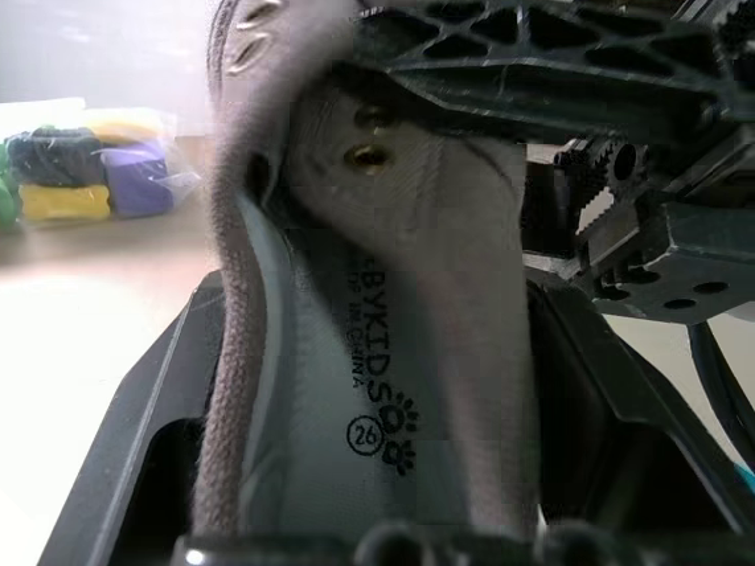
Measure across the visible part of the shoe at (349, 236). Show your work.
True size: about 3.9 cm
Endpoints: (216, 236), (518, 236)
Size in pixels = 518 - 216 = 302 px
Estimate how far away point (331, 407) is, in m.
0.08
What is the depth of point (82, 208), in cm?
33.8
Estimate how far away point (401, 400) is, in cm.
7.6
